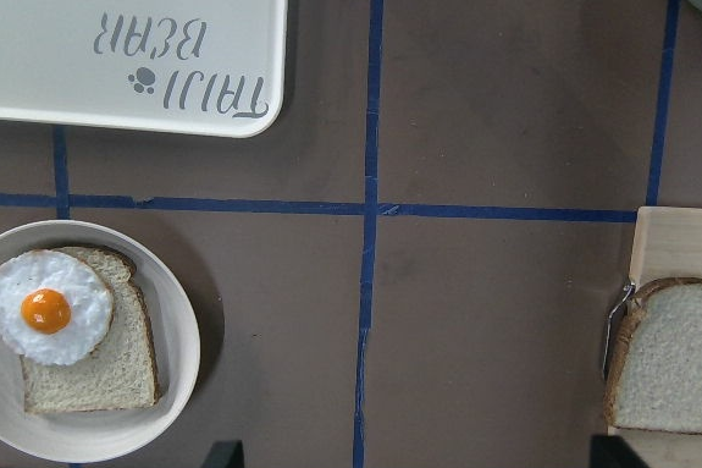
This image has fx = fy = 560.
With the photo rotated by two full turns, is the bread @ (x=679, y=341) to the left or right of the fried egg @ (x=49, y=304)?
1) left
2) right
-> 2) right
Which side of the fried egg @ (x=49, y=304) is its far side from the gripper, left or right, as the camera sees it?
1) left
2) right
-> 1) left
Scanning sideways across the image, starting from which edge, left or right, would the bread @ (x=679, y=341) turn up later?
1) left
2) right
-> 1) left
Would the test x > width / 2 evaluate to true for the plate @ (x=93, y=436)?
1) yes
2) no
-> 2) no
